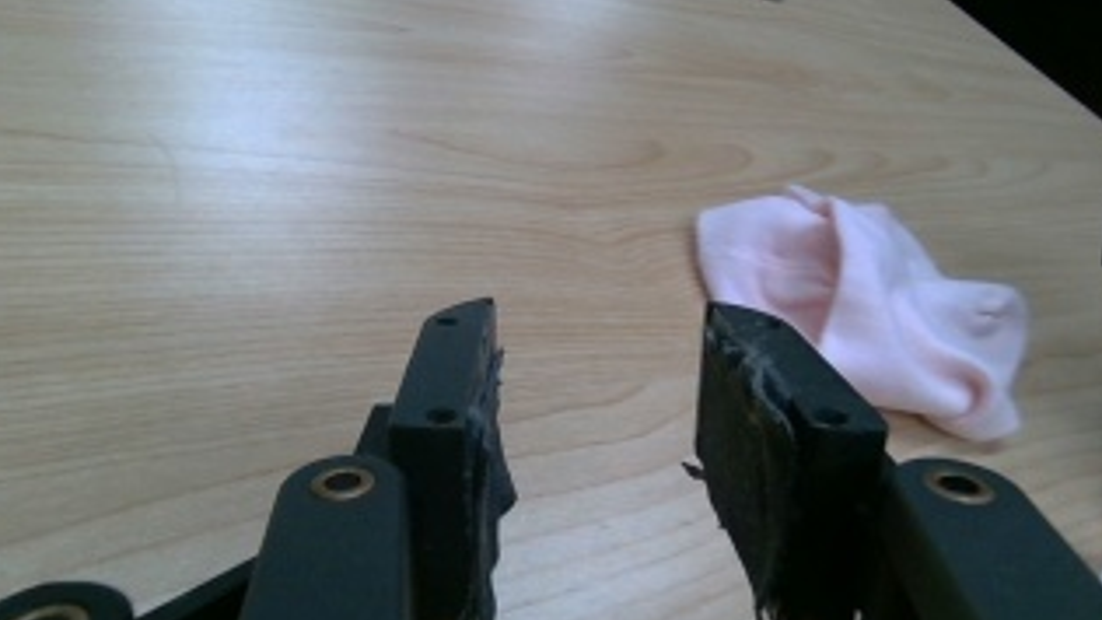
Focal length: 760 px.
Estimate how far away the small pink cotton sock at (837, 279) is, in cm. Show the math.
Real span: about 9.8 cm
Edge pixels: (726, 208), (1009, 389)
Span in the image = sqrt((1009 - 726)^2 + (389 - 208)^2) = 336 px
Depth = focal length * real span / span in the image = 760 * 9.8 / 336 = 22.2 cm
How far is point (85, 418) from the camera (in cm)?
12.8
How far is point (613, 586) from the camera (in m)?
0.144
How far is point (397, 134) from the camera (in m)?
0.213
